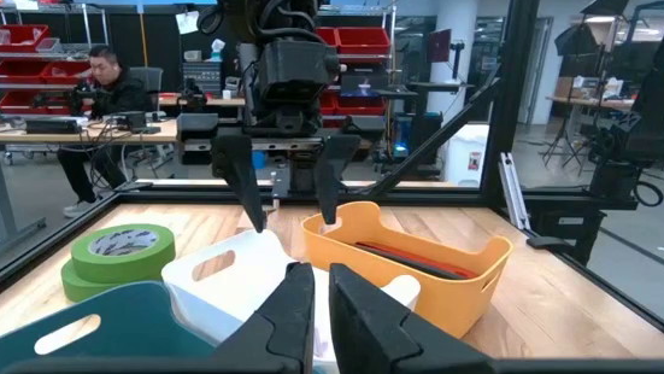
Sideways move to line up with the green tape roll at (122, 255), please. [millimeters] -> Left by 202mm.
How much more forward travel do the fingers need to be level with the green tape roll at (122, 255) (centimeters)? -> 30.9cm.
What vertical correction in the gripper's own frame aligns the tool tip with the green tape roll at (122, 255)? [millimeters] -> Down by 140mm.
